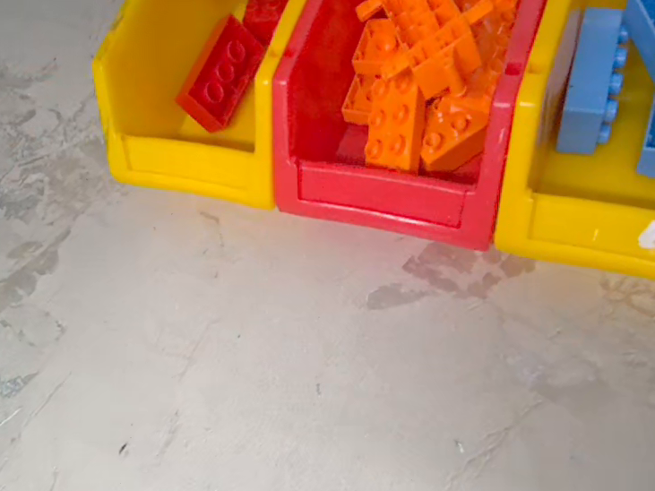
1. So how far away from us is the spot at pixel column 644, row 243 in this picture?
27.4cm from the camera.
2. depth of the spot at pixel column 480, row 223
That's 30.0cm.
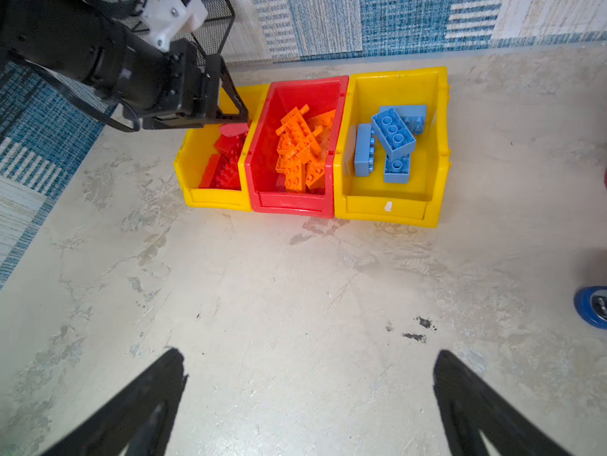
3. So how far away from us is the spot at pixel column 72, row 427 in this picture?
35.7cm from the camera.
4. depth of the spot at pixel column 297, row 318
That's 32.3cm.
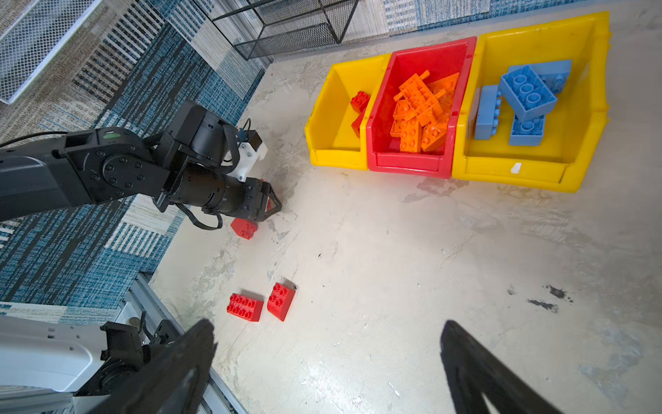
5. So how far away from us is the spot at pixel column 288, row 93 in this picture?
63.6cm from the camera.
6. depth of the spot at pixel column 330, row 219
That's 41.2cm.
